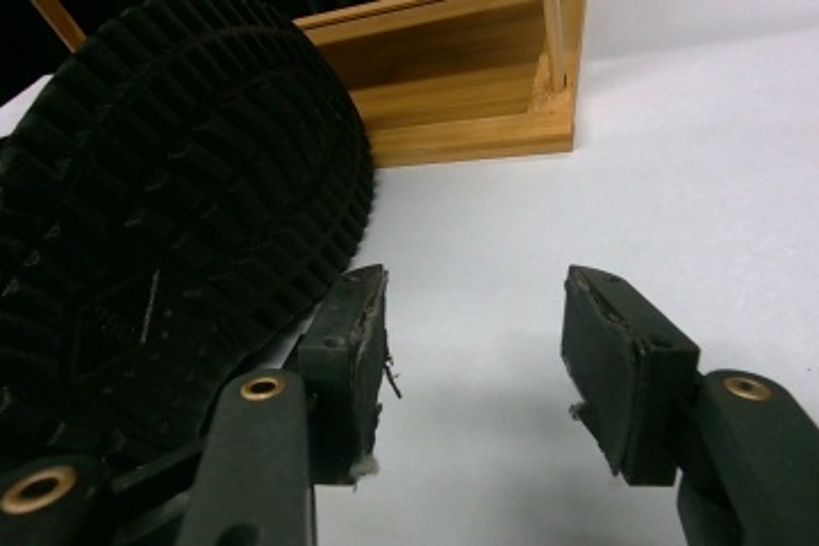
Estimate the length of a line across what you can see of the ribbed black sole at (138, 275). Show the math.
Actual size ≈ 8.0 cm
Endpoints: (0, 153), (237, 362)
Size in the image = √((237 − 0)² + (362 − 153)²) = 316 px
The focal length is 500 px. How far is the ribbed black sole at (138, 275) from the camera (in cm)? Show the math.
Distance = focal length × actual size / size in the image = 500 × 8.0 / 316 = 12.7 cm
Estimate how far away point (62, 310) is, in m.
0.113
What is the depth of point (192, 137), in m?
0.141
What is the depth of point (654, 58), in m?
0.246
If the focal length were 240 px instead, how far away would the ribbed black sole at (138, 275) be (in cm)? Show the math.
Distance = focal length × actual size / size in the image = 240 × 8.0 / 316 = 6.1 cm
